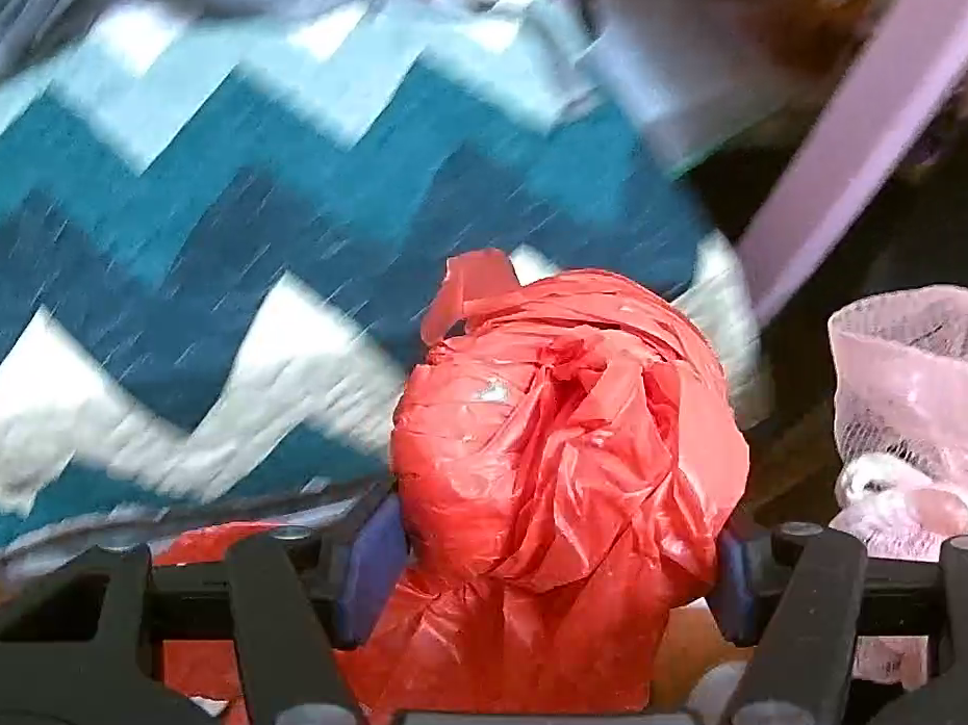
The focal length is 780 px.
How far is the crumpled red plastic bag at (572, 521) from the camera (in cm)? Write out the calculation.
True span ≈ 5.4 cm
Edge pixels: (394, 478), (715, 556)
Apparent span = √((715 − 394)² + (556 − 478)²) = 330 px
Depth = focal length × true span / apparent span = 780 × 5.4 / 330 = 12.8 cm
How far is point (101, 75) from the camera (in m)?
0.489
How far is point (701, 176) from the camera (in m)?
0.800
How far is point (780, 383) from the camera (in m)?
0.644
